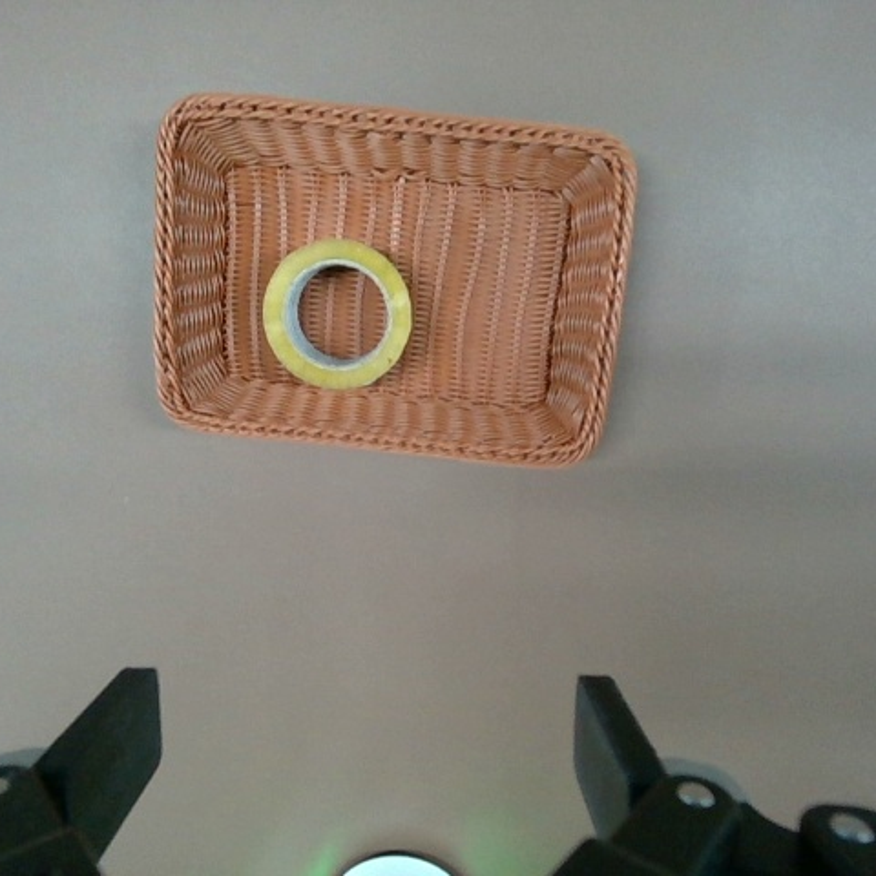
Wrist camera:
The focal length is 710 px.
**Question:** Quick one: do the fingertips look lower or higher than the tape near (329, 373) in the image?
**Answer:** Lower

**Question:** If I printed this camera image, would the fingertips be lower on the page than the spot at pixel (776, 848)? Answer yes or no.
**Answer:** No

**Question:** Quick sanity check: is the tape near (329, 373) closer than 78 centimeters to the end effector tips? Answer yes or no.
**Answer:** Yes

